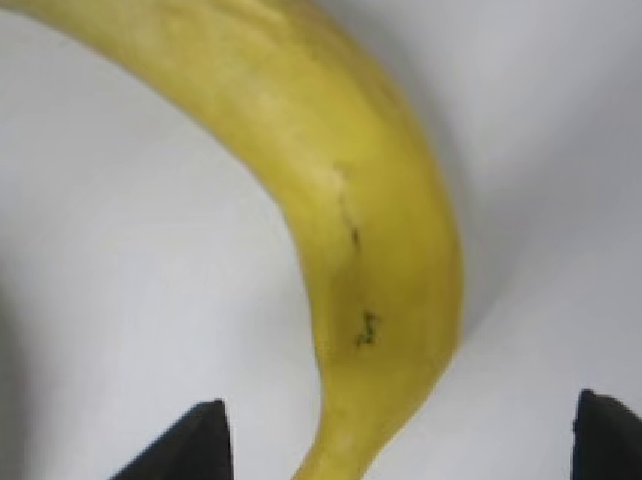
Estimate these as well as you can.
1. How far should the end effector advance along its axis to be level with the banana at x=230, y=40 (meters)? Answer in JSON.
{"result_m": 0.046}
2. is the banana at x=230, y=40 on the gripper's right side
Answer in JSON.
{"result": false}
